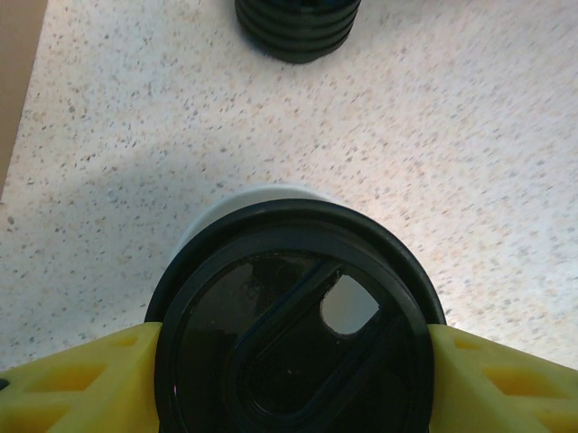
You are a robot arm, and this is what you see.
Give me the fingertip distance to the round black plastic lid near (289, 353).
0.005 metres.
